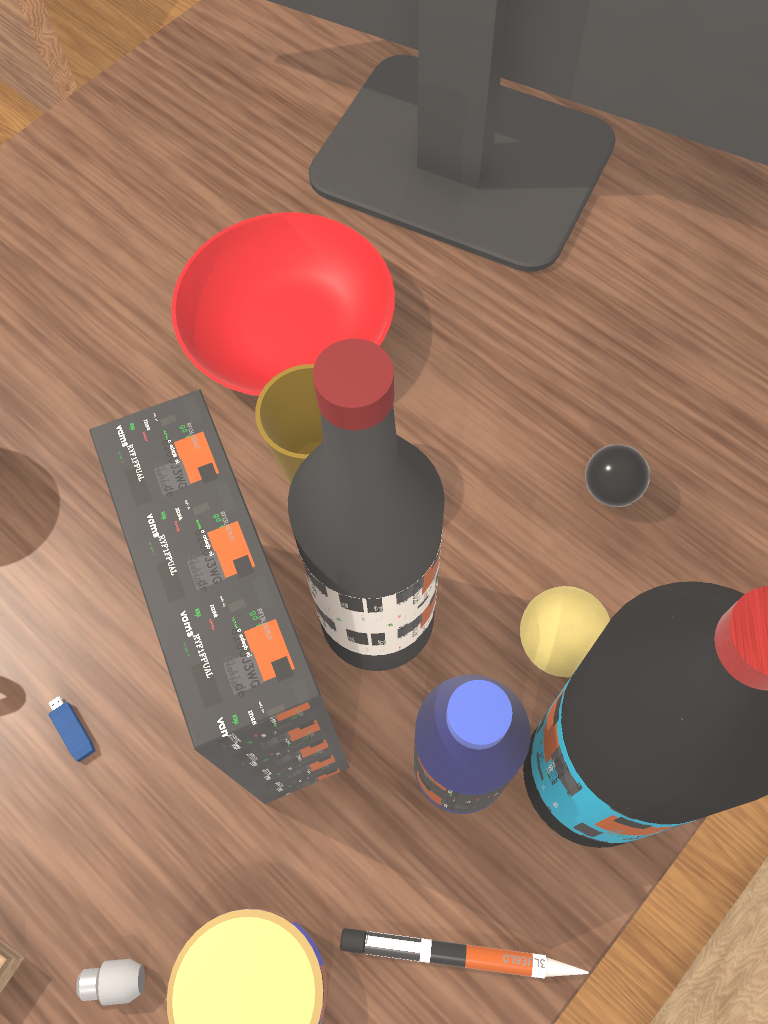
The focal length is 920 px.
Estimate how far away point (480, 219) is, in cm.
73.6
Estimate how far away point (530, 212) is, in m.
0.738
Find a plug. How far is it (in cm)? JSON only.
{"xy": [70, 729], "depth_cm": 58.5}
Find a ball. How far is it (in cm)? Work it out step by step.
Pixel: (561, 628)
Opposite edges: (534, 663), (584, 590)
Size in pixels = √((584 − 534)² + (663 − 590)²) = 88 px
Real size ≈ 5.5 cm
Depth = focal length × real size ÷ size in pixels = 920 × 5.5 ÷ 88 = 57.5 cm
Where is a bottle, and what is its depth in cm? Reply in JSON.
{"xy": [658, 718], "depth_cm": 33.2}
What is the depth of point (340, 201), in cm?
75.3
